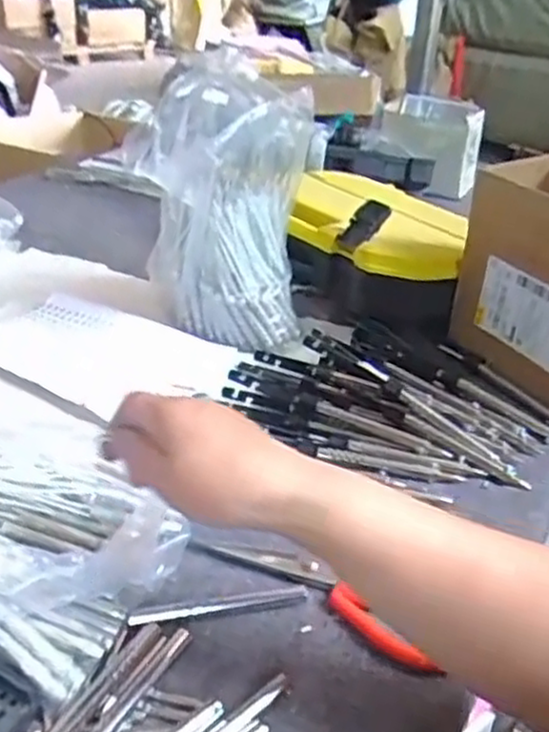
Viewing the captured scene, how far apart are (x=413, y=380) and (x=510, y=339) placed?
11.4cm

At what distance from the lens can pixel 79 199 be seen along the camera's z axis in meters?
1.197

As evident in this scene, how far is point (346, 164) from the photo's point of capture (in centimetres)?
108.9

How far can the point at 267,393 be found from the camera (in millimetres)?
640

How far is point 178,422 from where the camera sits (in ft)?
1.269

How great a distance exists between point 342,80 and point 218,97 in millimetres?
491

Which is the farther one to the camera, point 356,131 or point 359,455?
point 356,131

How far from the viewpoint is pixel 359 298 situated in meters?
0.735

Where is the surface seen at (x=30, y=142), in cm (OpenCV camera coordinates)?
(-64.6, -59.1, 200.9)

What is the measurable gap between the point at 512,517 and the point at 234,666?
25.4cm

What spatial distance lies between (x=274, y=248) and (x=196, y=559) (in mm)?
347

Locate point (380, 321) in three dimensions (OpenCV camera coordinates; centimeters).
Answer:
(10.4, -4.3, 72.3)

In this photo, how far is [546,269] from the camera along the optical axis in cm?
62.2

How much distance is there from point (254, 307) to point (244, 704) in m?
0.402

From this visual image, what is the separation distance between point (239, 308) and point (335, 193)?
14.17 inches

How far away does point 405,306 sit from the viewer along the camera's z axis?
727 mm

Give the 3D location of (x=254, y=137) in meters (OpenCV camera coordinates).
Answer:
(-0.019, -0.212, 0.696)

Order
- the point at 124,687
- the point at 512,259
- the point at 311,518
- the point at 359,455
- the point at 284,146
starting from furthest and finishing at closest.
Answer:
the point at 284,146
the point at 512,259
the point at 359,455
the point at 124,687
the point at 311,518

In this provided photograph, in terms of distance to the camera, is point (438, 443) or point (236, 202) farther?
point (236, 202)

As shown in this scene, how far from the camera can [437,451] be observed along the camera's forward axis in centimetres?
59.3

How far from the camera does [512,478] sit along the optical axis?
58.2cm

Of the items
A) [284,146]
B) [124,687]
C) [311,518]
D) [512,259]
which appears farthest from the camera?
[284,146]

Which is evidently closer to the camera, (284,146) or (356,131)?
(284,146)
